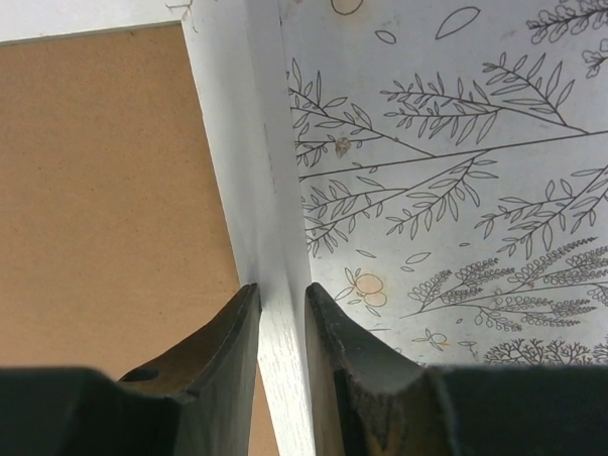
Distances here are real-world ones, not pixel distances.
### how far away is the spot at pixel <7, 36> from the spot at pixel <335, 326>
12.7 centimetres

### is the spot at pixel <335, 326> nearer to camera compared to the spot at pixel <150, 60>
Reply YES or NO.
YES

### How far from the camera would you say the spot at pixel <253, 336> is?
I'd estimate 12.5 centimetres.

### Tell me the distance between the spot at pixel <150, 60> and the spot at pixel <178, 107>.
1.5 centimetres or so.

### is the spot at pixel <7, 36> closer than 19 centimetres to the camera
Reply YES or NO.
YES

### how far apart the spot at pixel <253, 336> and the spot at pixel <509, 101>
Approximately 9.7 centimetres.

